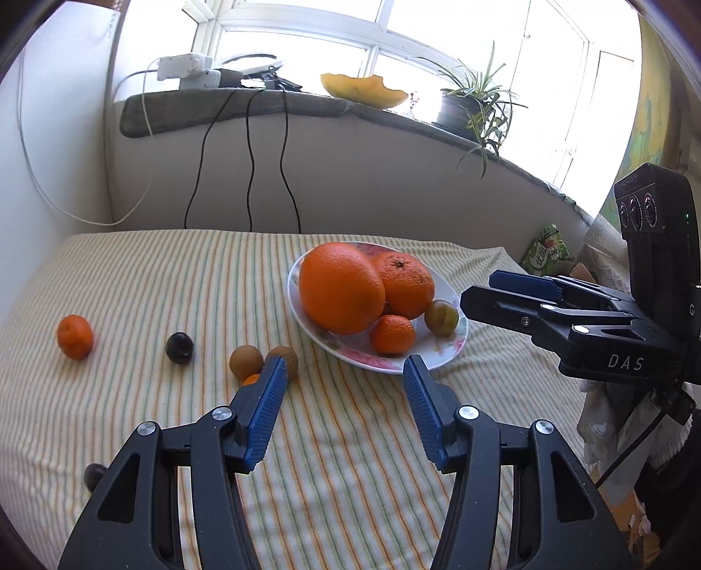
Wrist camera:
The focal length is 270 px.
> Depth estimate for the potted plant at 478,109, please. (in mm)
419mm
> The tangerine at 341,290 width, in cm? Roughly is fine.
6cm
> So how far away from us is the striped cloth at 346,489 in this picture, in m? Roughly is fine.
0.14m
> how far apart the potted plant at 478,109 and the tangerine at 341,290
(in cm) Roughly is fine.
53cm
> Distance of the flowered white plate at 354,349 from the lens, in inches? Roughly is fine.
8in
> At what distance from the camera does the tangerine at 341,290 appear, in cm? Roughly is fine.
19cm
